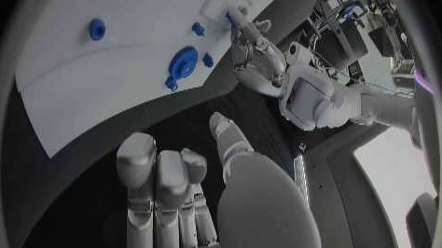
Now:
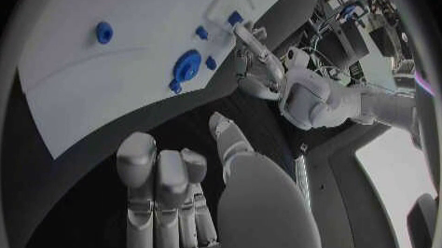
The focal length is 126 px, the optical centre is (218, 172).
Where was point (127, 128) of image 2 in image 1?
[121, 127]
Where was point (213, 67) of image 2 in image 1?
[210, 65]
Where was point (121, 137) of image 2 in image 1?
[117, 136]
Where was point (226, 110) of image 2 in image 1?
[225, 110]
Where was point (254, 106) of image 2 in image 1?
[253, 106]
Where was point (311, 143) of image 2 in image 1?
[311, 142]
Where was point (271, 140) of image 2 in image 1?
[270, 140]
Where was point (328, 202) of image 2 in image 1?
[327, 202]
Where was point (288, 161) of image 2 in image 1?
[287, 161]
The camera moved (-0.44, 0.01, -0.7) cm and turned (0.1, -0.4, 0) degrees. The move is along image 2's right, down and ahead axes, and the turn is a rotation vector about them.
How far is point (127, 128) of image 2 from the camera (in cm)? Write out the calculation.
Match in image 1: (121, 127)
Lens distortion: too large to triangulate
Depth by eye: about 22.9 cm
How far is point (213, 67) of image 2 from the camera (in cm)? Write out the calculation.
Match in image 1: (210, 65)
Lens distortion: too large to triangulate
Depth by eye: about 24.6 cm
